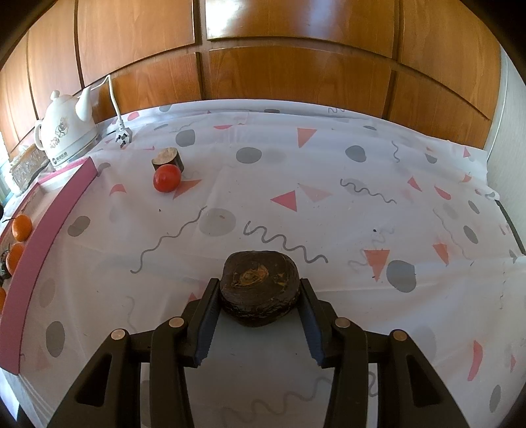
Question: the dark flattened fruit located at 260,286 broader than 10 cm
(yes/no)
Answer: No.

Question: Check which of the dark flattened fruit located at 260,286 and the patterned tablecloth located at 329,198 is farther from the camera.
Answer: The patterned tablecloth.

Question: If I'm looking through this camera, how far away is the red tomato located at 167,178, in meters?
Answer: About 0.180 m.

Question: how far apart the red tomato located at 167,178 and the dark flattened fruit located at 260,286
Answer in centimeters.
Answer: About 14.4 cm.

